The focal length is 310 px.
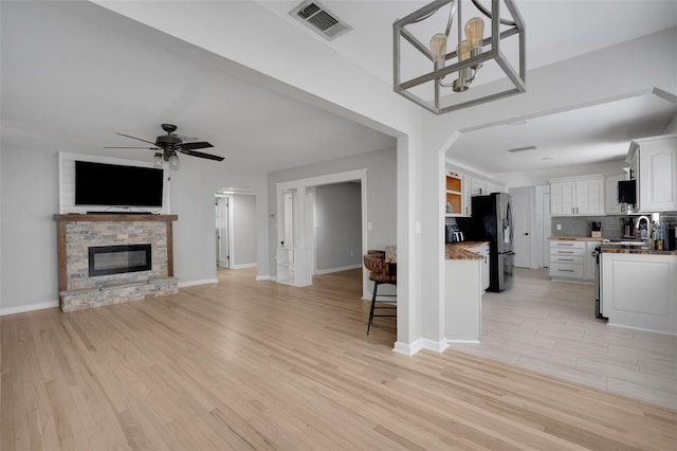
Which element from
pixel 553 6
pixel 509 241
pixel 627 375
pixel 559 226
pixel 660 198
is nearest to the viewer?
pixel 553 6

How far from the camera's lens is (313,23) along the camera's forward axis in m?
2.01

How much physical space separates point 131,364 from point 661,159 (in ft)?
20.6

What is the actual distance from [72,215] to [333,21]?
18.0 feet

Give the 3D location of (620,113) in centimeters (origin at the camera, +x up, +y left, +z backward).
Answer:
(134, -338, -371)

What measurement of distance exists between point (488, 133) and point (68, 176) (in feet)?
22.6

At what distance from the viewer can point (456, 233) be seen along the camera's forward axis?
5945 mm

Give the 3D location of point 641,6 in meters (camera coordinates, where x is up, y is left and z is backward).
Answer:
(1.32, -1.84, -1.87)

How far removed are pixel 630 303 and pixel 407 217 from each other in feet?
10.1

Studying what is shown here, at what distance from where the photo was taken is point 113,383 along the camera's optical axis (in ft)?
8.52

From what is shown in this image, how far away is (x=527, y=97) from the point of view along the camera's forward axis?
2617 mm

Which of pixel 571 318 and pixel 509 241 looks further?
pixel 509 241

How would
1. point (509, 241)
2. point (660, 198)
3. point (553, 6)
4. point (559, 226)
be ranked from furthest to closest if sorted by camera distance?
point (559, 226) → point (509, 241) → point (660, 198) → point (553, 6)

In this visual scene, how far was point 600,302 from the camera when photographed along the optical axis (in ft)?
13.2

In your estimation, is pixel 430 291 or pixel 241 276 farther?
pixel 241 276

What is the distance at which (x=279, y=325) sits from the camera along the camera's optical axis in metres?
4.03

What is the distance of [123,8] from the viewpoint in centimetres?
127

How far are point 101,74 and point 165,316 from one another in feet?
10.8

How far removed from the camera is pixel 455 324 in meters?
3.42

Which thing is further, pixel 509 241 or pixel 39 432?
pixel 509 241

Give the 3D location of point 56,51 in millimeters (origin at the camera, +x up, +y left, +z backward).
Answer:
(1260, 2041, -2238)

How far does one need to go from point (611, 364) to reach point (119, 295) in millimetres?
6819

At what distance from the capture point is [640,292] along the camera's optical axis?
146 inches
